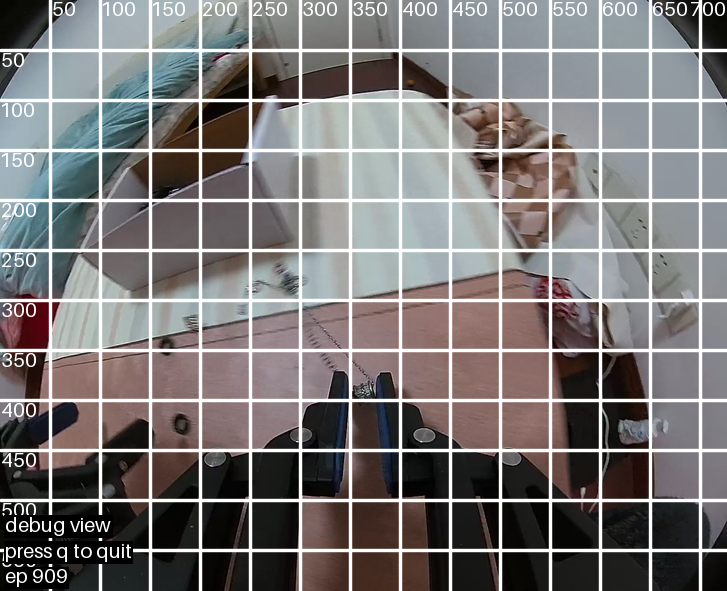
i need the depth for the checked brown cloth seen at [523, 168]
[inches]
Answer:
20.4 inches
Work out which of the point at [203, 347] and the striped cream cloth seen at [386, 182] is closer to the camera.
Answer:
the point at [203, 347]
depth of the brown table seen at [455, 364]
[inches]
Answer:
5.4 inches
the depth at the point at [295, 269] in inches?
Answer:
7.1 inches
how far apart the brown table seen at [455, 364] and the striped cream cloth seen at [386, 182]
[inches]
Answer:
5.8 inches
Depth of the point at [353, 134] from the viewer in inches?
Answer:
9.7 inches
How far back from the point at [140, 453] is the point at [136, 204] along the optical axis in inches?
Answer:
4.4 inches
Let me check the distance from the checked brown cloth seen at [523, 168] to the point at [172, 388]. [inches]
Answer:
28.9 inches
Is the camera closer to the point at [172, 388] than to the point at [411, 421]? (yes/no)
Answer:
no
